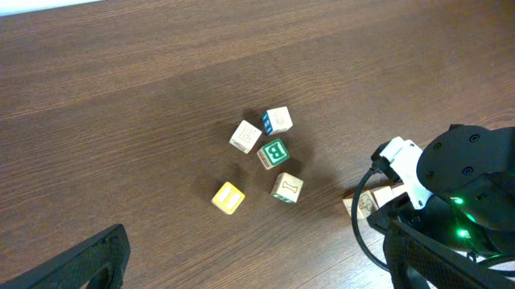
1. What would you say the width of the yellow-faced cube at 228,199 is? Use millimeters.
Looks like 30mm.
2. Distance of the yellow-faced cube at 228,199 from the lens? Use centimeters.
Somewhere near 32.1cm.
